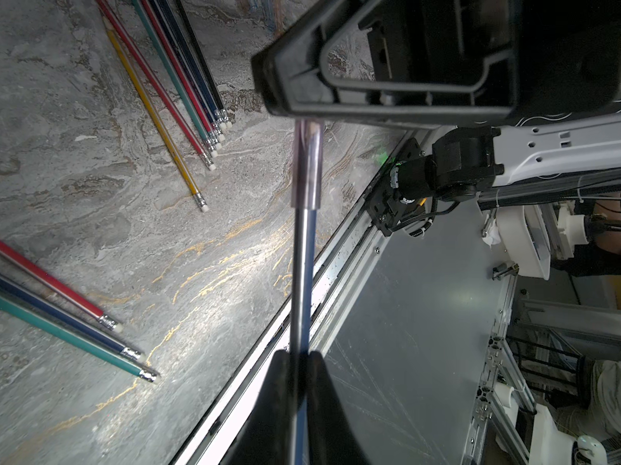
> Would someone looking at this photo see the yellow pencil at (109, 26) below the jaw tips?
No
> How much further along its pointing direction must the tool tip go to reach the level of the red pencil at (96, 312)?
Approximately 9.0 cm
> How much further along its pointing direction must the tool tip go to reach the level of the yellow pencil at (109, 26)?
Approximately 21.7 cm
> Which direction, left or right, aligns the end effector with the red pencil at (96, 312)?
Left
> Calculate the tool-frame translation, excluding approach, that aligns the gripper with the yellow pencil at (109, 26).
Left by 17.1 cm, then up by 12.8 cm
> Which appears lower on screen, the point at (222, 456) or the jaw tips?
The point at (222, 456)
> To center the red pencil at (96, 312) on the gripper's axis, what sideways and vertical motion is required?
Left by 16.2 cm, then down by 6.6 cm
